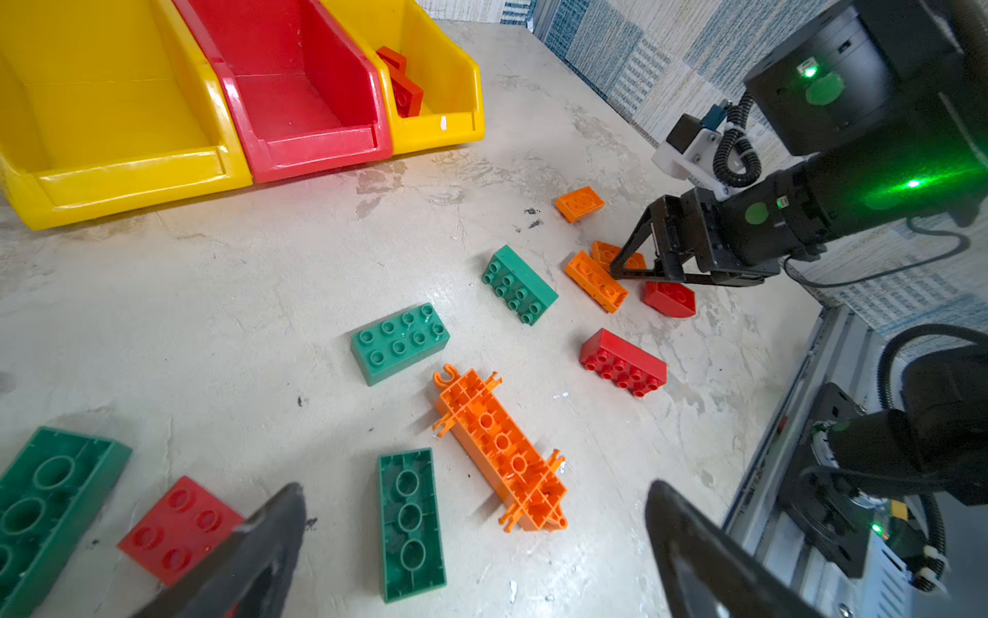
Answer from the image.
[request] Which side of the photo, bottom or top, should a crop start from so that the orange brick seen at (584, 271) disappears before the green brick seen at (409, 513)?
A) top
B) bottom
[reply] A
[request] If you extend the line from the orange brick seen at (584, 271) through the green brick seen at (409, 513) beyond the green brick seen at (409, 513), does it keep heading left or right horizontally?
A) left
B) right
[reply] A
